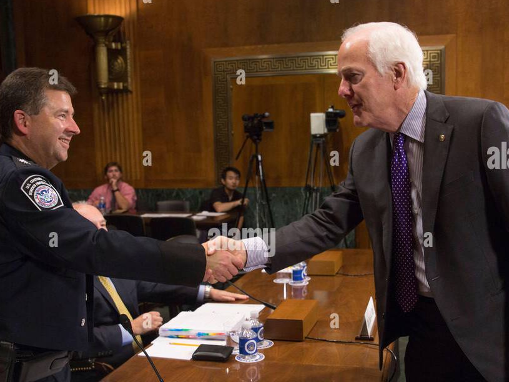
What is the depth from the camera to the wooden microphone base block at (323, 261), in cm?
343.9
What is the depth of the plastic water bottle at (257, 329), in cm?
215.0
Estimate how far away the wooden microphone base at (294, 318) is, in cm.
226.8
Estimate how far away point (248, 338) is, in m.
2.066
